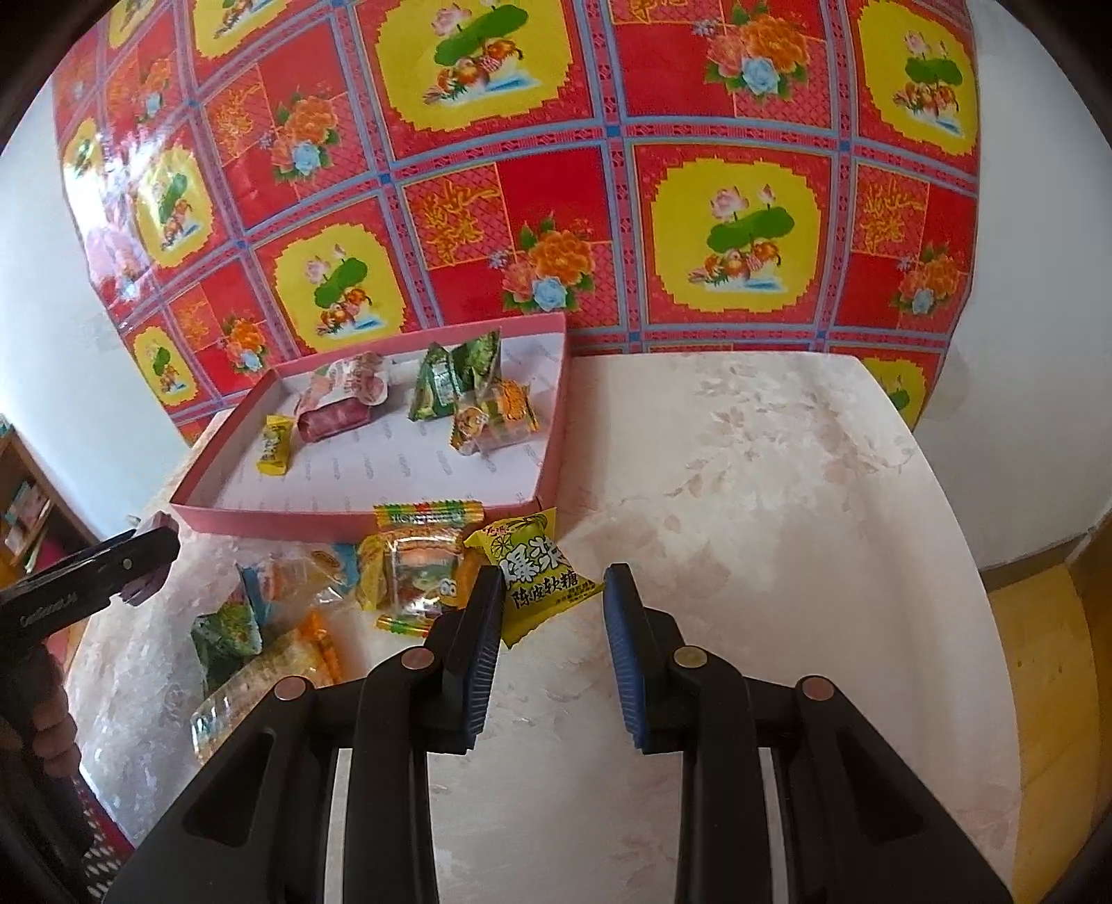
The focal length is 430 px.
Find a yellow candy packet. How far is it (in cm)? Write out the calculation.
Position in the image: (542, 585)
Opposite edges: (496, 521), (553, 615)
Size in pixels = sqrt((553 - 496)**2 + (615 - 521)**2) = 110 px
True size ~ 3.3 cm
Distance = focal length * true size / size in pixels = 430 * 3.3 / 110 = 12.9 cm
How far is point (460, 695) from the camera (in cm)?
6.8
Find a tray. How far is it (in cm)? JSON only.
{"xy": [395, 459], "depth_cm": 25.1}
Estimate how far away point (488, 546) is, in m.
0.127
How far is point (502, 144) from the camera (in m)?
0.204
